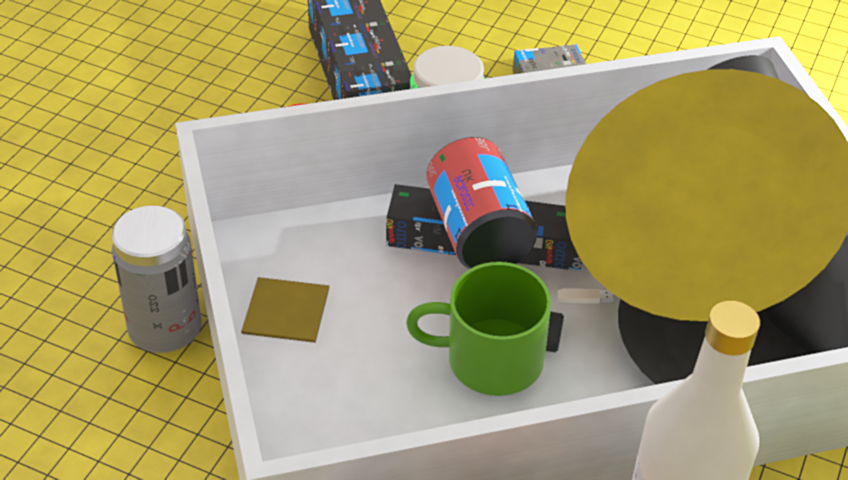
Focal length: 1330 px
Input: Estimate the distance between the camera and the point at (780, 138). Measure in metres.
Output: 1.16 meters
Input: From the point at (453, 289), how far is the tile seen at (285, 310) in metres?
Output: 0.18 meters
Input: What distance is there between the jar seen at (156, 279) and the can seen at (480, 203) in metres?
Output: 0.28 meters
